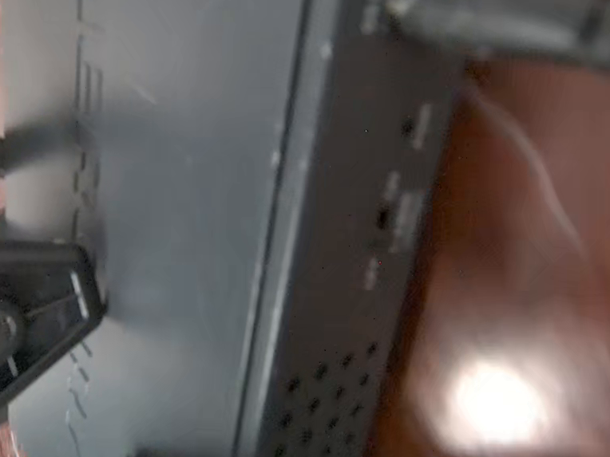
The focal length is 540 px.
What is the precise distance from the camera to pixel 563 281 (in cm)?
7.1

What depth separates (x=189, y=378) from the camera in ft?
0.255

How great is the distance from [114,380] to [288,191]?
0.189 feet

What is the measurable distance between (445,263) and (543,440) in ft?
0.077

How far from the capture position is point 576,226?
0.069 meters

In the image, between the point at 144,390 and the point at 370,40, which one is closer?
the point at 370,40

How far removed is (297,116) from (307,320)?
24 mm

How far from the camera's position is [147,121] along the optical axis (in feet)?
0.248

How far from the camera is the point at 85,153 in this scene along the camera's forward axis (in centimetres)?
9.1

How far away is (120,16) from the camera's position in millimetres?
76

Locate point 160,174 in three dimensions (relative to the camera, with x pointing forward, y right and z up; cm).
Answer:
(7.5, -2.1, 0.7)

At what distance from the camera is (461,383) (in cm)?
8.3

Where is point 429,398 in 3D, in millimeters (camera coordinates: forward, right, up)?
(87, 18, -24)

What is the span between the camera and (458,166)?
0.250ft

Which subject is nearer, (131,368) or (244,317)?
(244,317)

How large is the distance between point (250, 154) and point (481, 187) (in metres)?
0.032

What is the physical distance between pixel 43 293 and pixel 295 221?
0.049 metres

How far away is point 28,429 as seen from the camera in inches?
5.43

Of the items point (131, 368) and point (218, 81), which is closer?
point (218, 81)

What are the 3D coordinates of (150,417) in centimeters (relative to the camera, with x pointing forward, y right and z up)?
(8.8, -2.6, -2.9)
